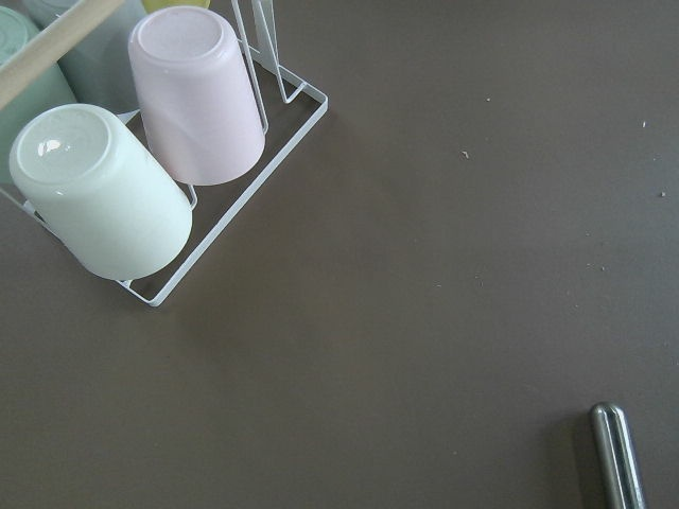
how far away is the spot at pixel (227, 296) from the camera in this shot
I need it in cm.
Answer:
The spot at pixel (227, 296) sits about 38.4 cm away.
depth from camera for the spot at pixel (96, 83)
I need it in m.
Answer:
0.309 m or so.
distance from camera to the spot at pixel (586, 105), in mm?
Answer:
Its depth is about 460 mm.
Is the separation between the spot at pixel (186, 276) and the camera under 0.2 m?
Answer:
nope
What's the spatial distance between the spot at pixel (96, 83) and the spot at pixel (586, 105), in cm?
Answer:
Roughly 41.3 cm.
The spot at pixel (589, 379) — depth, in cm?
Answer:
Close to 38.0 cm.
